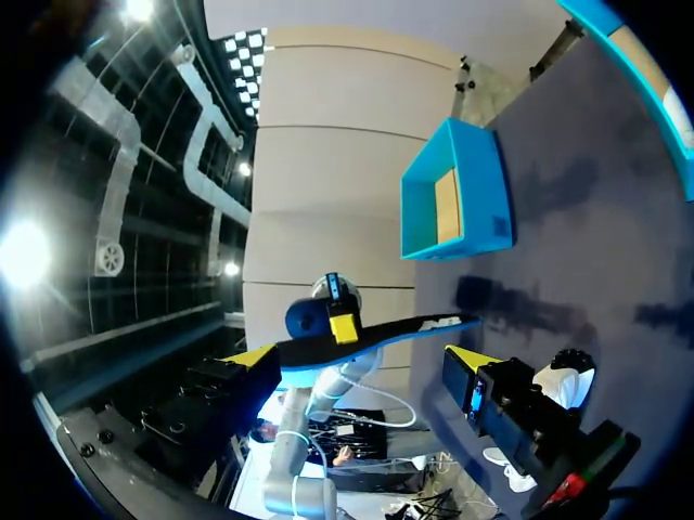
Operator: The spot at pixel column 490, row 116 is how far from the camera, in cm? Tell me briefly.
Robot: Somewhere near 133 cm.
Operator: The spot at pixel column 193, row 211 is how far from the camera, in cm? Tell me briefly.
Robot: Somewhere near 380 cm.
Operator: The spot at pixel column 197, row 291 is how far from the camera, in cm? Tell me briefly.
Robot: Somewhere near 417 cm.
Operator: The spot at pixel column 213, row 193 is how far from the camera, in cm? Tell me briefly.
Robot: Somewhere near 414 cm.
